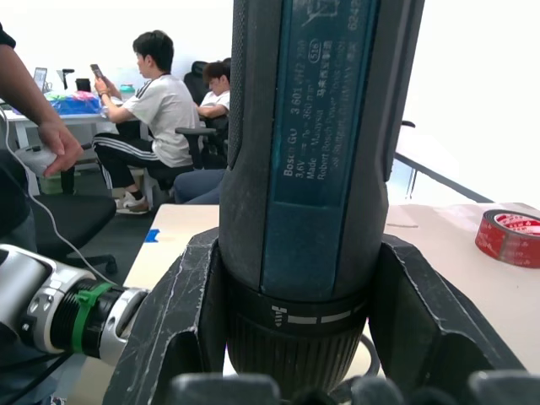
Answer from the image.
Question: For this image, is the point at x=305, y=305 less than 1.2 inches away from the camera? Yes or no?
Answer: No

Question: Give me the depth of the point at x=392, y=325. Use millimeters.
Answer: 70 millimeters

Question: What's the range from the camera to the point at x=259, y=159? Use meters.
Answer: 0.062 meters

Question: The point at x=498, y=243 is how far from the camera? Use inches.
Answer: 19.9 inches

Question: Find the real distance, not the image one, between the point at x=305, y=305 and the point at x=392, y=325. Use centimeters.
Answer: 1.9 centimeters

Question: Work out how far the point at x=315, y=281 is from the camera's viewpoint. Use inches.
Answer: 2.7 inches

